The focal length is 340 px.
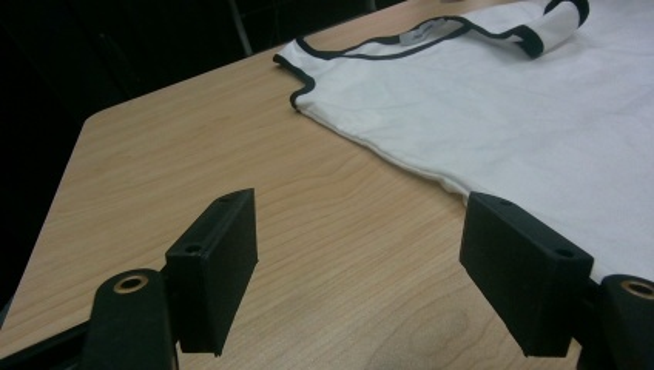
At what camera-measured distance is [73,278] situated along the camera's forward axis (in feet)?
0.649

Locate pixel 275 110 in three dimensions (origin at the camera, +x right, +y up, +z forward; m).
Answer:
(-0.050, 0.073, 0.325)

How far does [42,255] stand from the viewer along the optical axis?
22.3cm

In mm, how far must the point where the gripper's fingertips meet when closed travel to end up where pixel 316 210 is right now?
84

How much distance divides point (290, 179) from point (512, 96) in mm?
172

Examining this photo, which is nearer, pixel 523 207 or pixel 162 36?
pixel 523 207

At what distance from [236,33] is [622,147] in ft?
5.911

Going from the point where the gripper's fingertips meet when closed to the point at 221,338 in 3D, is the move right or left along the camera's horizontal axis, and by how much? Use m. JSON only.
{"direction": "left", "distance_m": 0.033}

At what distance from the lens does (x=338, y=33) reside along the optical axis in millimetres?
499

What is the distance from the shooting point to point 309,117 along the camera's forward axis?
0.294 metres

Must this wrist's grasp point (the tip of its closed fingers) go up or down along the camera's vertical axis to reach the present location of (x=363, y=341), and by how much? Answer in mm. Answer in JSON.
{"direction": "down", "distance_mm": 53}

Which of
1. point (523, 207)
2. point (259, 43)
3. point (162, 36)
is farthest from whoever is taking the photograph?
point (259, 43)

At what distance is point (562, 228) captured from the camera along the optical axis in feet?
0.484

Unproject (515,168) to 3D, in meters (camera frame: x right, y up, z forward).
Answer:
(0.104, 0.009, 0.183)

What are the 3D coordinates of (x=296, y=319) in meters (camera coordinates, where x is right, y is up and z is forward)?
(-0.013, -0.058, 0.144)

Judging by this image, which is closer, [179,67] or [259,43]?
[179,67]

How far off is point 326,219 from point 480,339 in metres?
0.095

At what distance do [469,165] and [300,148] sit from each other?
12.2 centimetres

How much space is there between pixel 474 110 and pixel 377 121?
0.228 feet

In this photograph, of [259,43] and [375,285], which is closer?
[375,285]

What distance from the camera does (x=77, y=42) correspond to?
1098 mm

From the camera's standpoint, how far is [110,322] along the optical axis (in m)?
0.054

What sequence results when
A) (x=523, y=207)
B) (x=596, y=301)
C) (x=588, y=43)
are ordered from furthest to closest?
(x=588, y=43), (x=523, y=207), (x=596, y=301)

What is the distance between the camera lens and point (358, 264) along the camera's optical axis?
6.28 inches

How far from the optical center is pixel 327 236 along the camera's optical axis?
17.8 centimetres

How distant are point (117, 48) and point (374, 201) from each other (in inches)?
55.68

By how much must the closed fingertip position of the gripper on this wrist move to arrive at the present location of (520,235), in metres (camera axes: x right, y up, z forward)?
(0.033, -0.003, -0.040)
